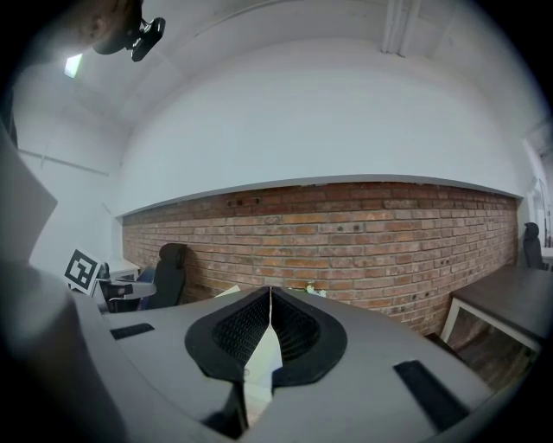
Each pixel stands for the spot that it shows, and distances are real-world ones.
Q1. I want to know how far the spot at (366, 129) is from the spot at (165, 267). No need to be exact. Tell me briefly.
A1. approx 152 centimetres

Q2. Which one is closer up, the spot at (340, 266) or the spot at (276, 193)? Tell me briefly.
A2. the spot at (340, 266)

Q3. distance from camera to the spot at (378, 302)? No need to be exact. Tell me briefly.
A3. The depth is 53 centimetres.

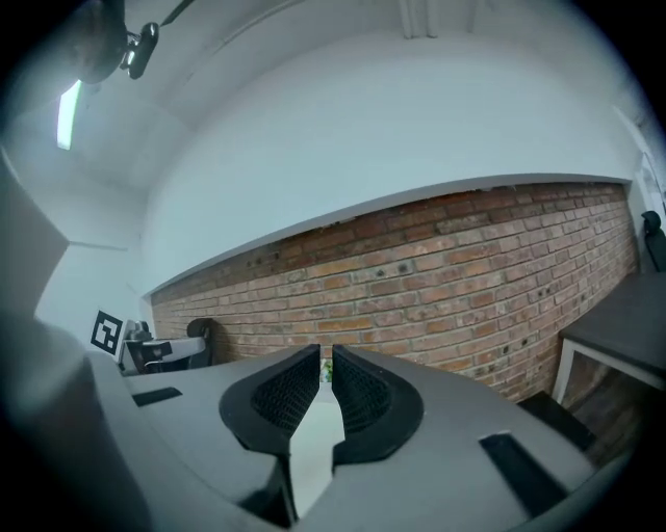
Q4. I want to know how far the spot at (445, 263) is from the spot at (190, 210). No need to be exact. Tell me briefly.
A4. approx 147 centimetres

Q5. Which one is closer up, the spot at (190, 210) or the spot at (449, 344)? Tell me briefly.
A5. the spot at (449, 344)

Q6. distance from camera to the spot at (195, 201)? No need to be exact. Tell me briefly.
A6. The depth is 82 centimetres.

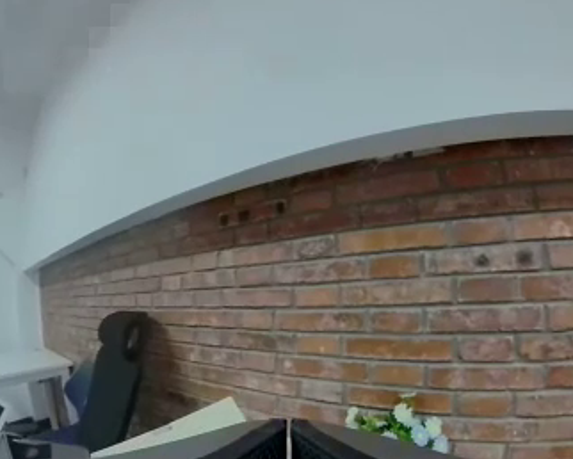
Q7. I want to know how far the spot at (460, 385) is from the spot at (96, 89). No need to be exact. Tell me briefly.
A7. approx 186 centimetres

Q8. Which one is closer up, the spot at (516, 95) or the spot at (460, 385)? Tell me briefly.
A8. the spot at (516, 95)

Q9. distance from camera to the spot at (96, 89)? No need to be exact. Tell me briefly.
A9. The depth is 121 centimetres.

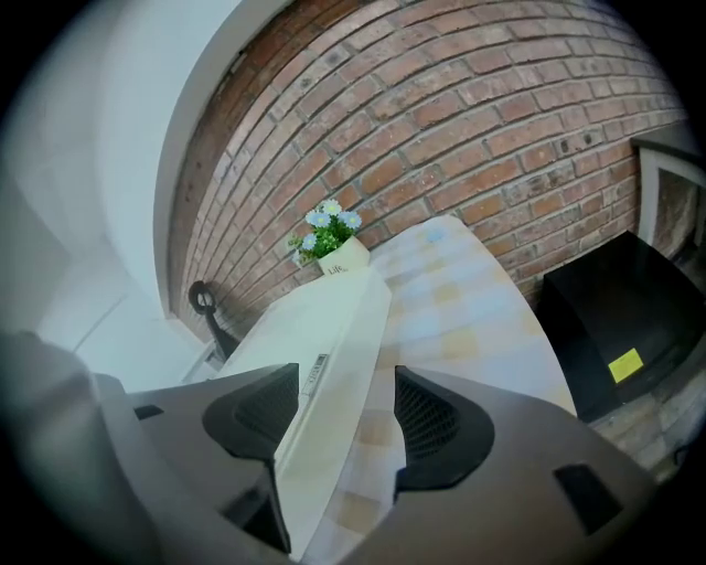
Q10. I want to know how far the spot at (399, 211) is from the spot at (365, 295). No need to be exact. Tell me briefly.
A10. approx 28 centimetres

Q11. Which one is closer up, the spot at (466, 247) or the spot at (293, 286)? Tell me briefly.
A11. the spot at (466, 247)

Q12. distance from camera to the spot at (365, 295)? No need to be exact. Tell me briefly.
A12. The depth is 19 centimetres.

